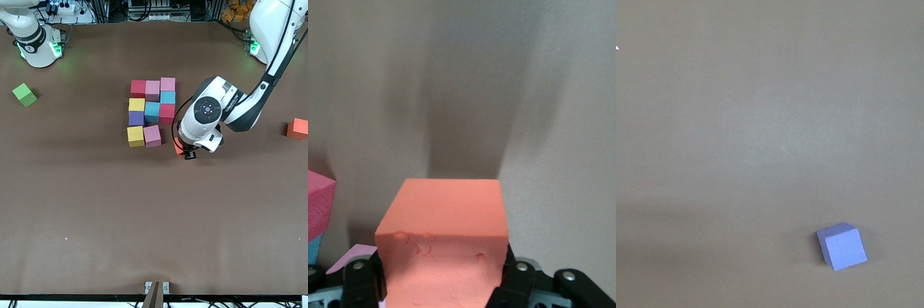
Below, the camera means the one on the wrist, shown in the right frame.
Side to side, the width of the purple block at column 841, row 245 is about 6.7 cm.
